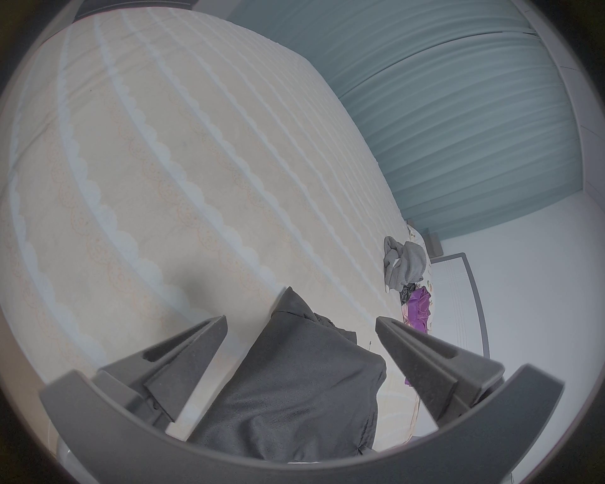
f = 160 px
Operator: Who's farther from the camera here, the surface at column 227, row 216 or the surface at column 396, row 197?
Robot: The surface at column 396, row 197, I'd say.
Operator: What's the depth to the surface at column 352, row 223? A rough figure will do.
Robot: Maybe 38 cm.
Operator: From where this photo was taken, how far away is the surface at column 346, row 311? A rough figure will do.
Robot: It's 27 cm away.
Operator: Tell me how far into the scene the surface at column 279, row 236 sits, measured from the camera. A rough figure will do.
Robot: Its depth is about 21 cm.
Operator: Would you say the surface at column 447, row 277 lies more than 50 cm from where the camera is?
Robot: yep
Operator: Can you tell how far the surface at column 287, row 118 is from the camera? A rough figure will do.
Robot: The depth is 30 cm.
